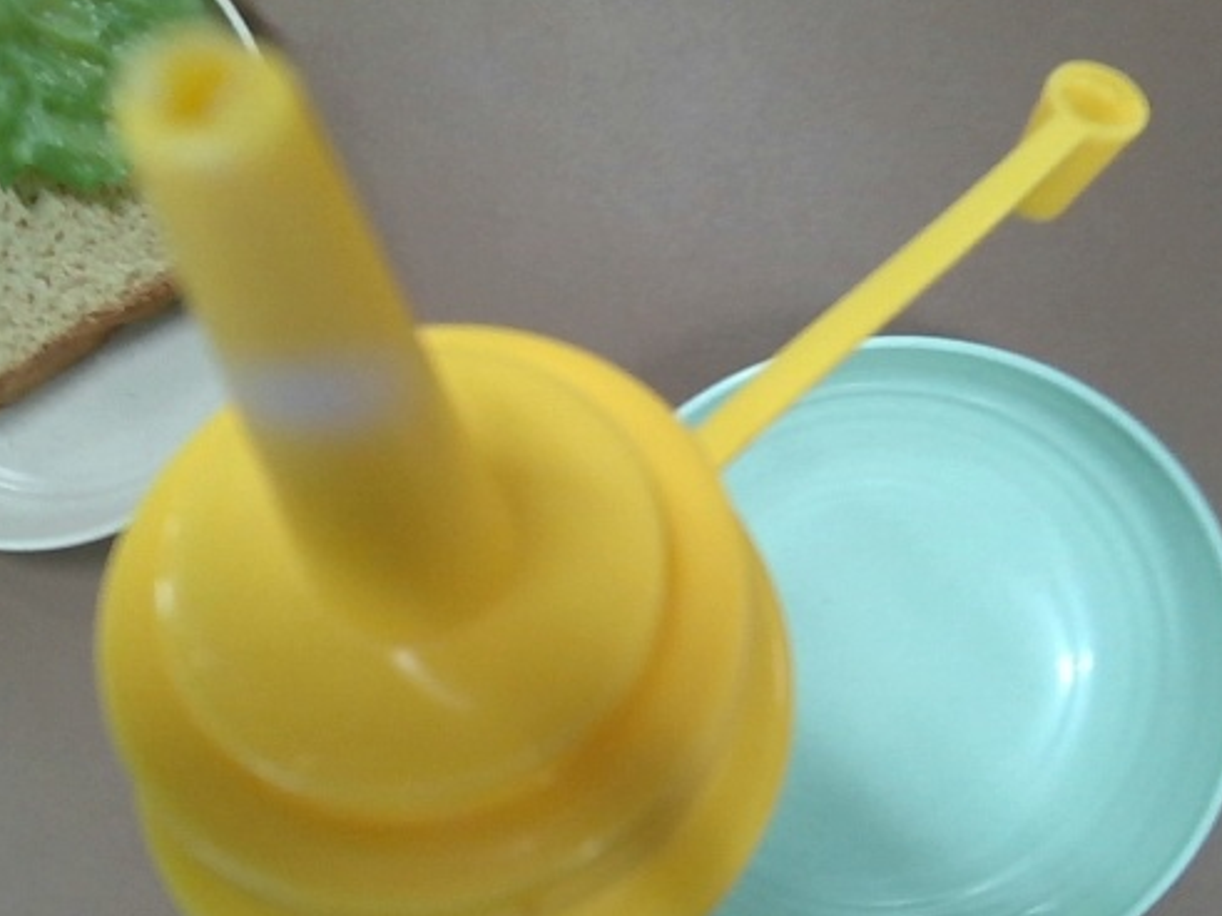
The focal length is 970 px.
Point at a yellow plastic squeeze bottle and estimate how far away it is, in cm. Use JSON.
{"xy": [444, 663], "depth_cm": 7.3}
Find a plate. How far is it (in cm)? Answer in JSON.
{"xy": [1001, 568], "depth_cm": 28.8}
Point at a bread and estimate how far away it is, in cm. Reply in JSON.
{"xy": [6, 282], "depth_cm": 29.0}
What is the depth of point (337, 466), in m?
0.061
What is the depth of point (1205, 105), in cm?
26.7
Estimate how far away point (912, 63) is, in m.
0.274
